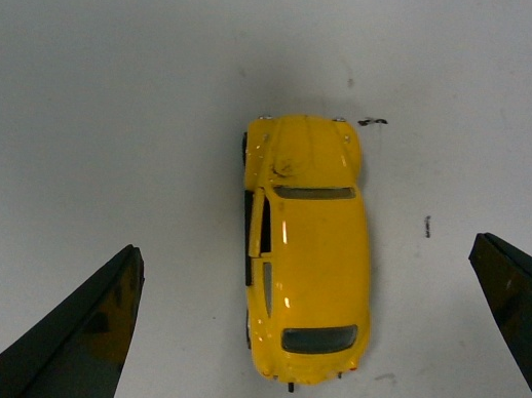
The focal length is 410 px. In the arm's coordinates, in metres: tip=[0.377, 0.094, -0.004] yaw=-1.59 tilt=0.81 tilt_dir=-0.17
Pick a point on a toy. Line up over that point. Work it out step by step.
Toy: pixel (308, 272)
Going straight down, the gripper lands at: (261, 254)
Error right in the picture ~ 0.014 m
Error up in the picture ~ -0.006 m
Picture right, in the arm's axes = (cos(yaw), sin(yaw)) = (cos(-1.59), sin(-1.59)) = (-0.019, -1.000)
Picture up, in the arm's axes = (-sin(yaw), cos(yaw)) = (1.000, -0.019)
Move = error right * picture right + error up * picture up = 0.014 * (-0.019, -1.000) + (-0.006) * (1.000, -0.019) = (-0.006, -0.014) m
New position = tip + move = (0.377, 0.094) + (-0.006, -0.014) = (0.371, 0.080) m
Length of the move = sqrt((-0.006)**2 + (-0.014)**2) = 0.015 m
Lined up already (within 0.02 m)? 0.015 < 0.02, so yes
